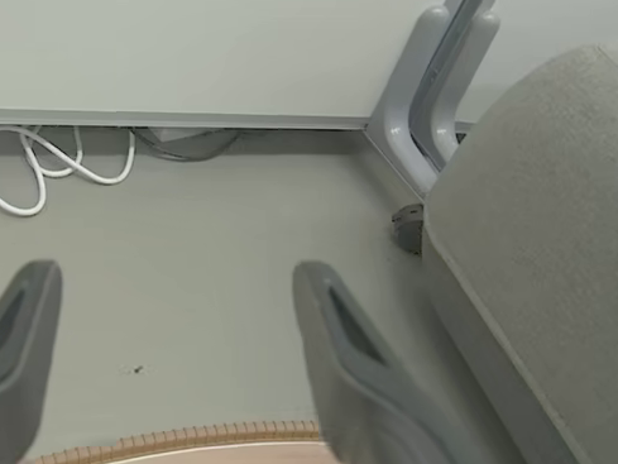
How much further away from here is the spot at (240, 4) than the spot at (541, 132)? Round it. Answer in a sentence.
From the viewpoint, the spot at (240, 4) is farther than the spot at (541, 132) by approximately 12cm.
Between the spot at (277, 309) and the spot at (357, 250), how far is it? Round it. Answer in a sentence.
From the spot at (357, 250) to the spot at (277, 309) it is 16cm.
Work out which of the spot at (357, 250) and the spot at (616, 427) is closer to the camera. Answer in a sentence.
Comparing the spot at (357, 250) with the spot at (616, 427), the nearer to the camera is the spot at (616, 427).
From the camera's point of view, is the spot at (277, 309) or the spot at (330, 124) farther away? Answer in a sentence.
Depth comparison of the spot at (330, 124) and the spot at (277, 309): the farther is the spot at (330, 124).
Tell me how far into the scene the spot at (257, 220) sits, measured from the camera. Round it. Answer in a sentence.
Looking through the camera, the spot at (257, 220) is about 75cm away.
